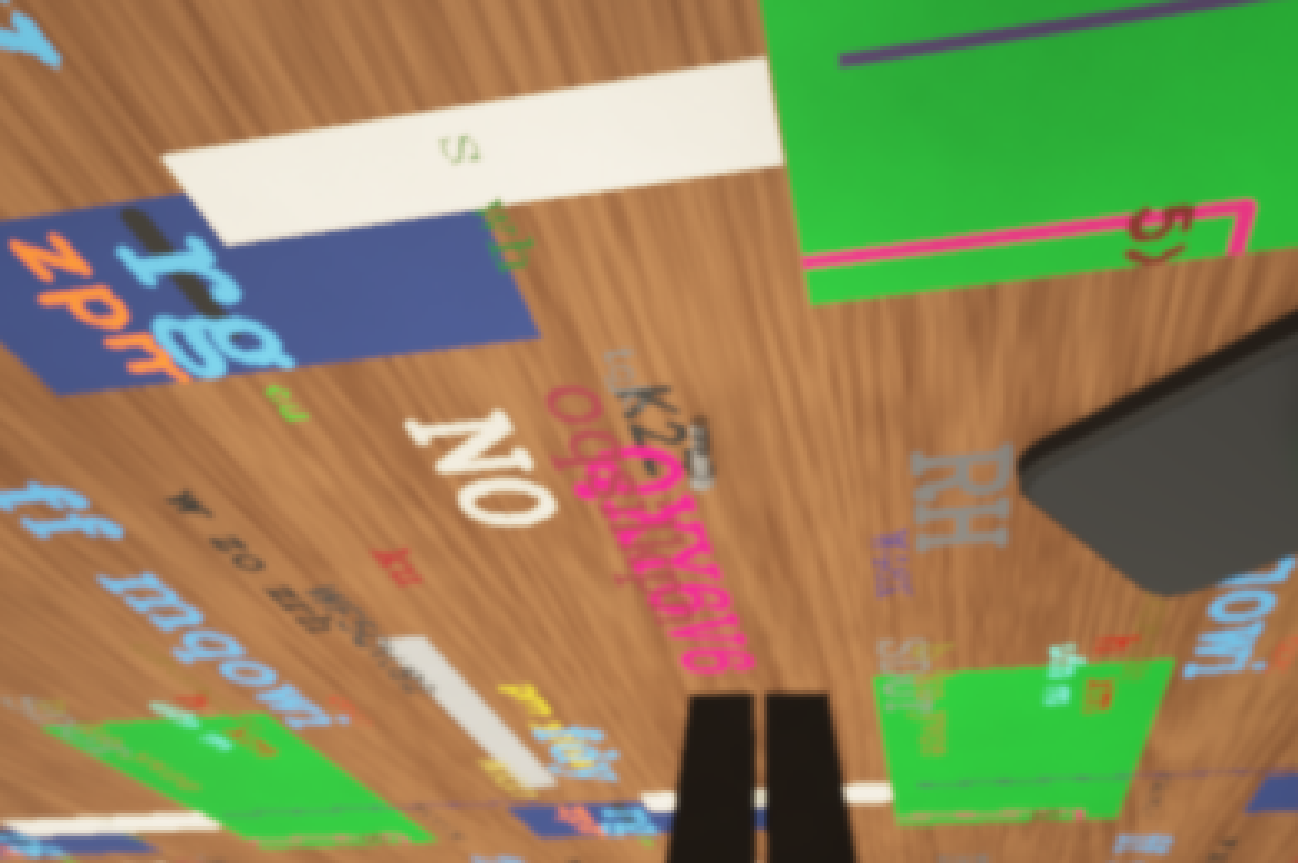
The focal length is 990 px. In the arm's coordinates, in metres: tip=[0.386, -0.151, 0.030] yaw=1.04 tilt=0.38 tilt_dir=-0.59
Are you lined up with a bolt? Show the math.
Bolt: pixel (702, 456)
Going straight down, the gripper lands at: (765, 250)
Error right in the picture ~ -0.014 m
Error up in the picture ~ -0.052 m
Picture right, in the arm's axes = (cos(yaw), sin(yaw)) = (cos(1.04), sin(1.04)) = (0.506, 0.862)
Picture up, in the arm's axes = (-sin(yaw), cos(yaw)) = (-0.862, 0.506)
Move = error right * picture right + error up * picture up = -0.014 * (0.506, 0.862) + (-0.052) * (-0.862, 0.506) = (0.038, -0.038) m
Goal = tip + move = (0.386, -0.151) + (0.038, -0.038) = (0.424, -0.189) m
Length of the move = sqrt(0.038**2 + (-0.038)**2) = 0.054 m
Lined up (within 0.02 m)? 0.054 >= 0.02, so no
